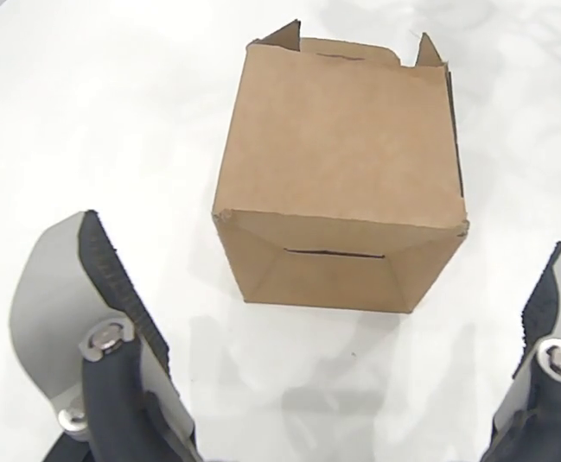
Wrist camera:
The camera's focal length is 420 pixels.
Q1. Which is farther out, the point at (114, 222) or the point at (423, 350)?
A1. the point at (114, 222)

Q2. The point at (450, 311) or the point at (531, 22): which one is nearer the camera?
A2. the point at (450, 311)

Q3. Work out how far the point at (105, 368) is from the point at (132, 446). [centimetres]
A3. approx. 1.6 cm

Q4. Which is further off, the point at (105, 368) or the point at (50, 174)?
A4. the point at (50, 174)

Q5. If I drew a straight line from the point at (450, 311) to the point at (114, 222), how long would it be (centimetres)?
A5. approx. 17.6 cm

